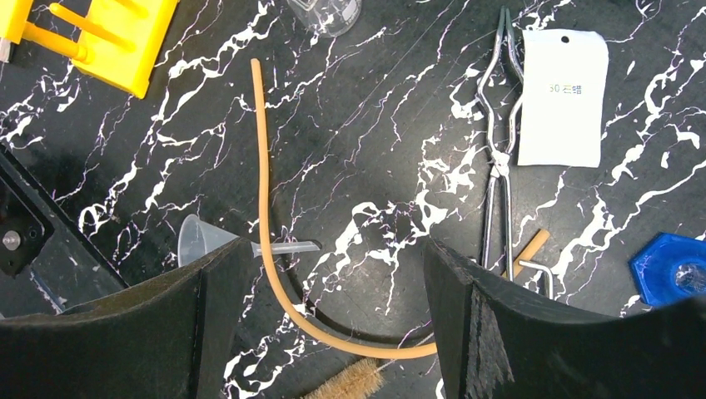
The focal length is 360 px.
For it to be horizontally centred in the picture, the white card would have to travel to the left.
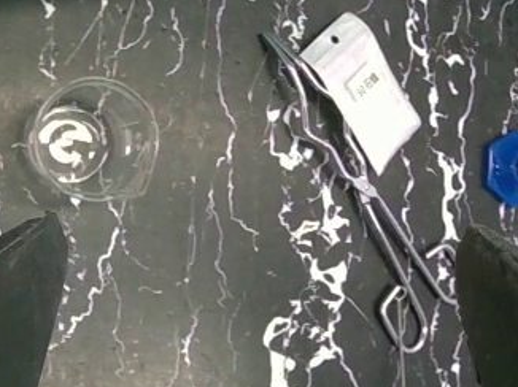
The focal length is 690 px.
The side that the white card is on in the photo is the right.
